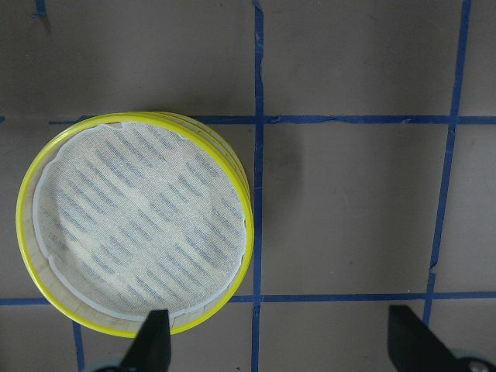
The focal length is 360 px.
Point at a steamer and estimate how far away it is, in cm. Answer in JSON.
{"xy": [135, 255], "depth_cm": 37.3}
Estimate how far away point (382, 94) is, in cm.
42.7
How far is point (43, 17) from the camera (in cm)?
39.8
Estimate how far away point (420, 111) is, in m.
0.432
